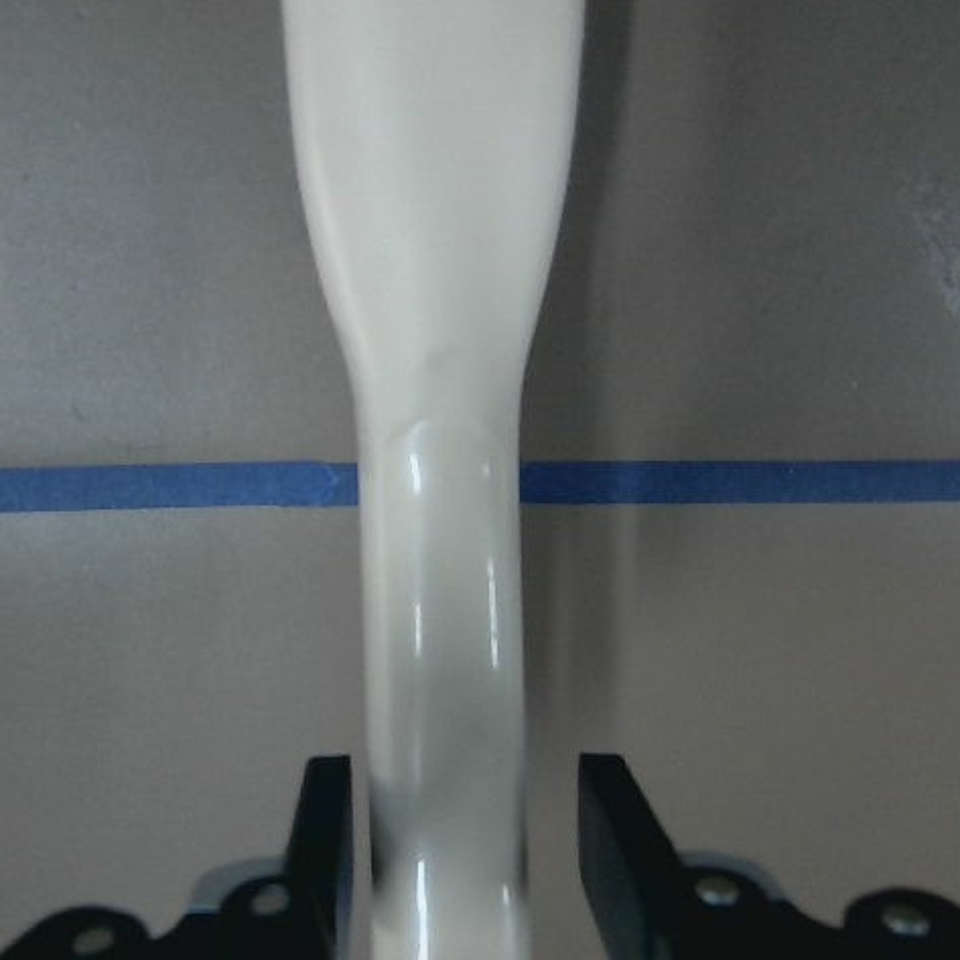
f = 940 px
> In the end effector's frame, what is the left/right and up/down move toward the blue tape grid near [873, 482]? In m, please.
Right 0.091 m, then up 0.051 m.
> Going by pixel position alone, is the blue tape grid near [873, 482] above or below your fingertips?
Above.
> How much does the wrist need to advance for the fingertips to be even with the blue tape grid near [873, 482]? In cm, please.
4.9 cm.
